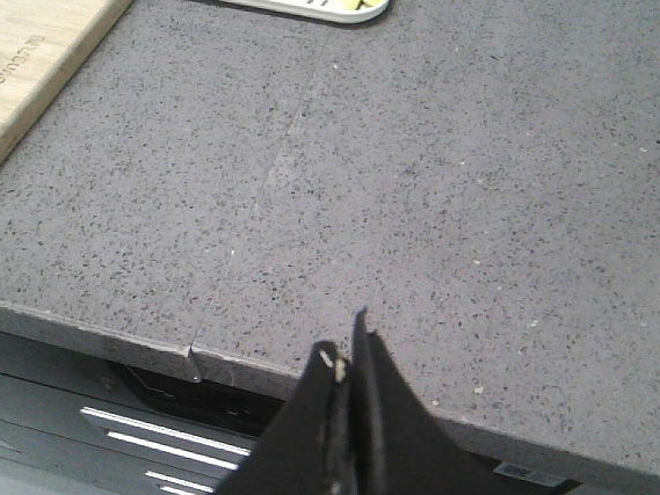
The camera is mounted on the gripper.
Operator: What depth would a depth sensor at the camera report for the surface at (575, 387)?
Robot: ~28 centimeters.
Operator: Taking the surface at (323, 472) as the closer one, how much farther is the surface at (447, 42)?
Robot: ~35 centimeters.
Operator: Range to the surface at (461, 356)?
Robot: ~28 centimeters.
